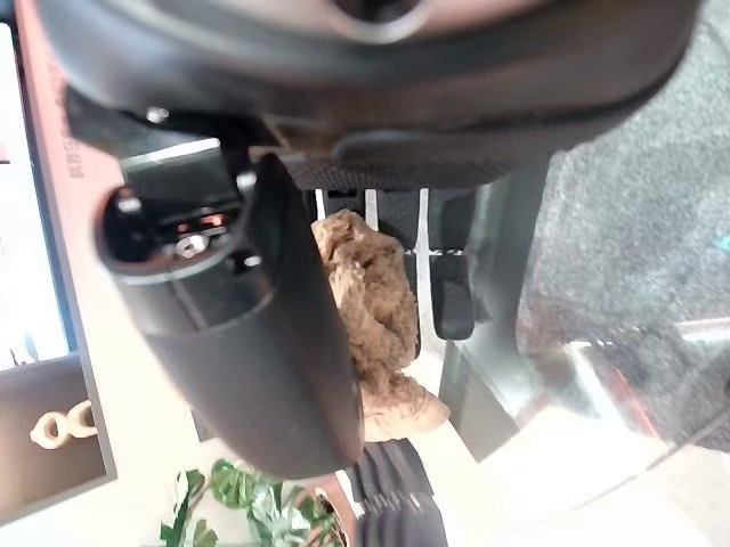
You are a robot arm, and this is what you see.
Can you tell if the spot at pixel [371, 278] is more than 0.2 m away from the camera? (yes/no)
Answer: No
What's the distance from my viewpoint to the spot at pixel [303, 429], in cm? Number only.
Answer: 7.9
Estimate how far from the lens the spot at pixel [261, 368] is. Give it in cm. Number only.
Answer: 6.4
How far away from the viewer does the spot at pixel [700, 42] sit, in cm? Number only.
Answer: 42.8
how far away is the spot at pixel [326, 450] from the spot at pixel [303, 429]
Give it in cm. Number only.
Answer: 1.2
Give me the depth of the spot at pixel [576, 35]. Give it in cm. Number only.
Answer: 4.4
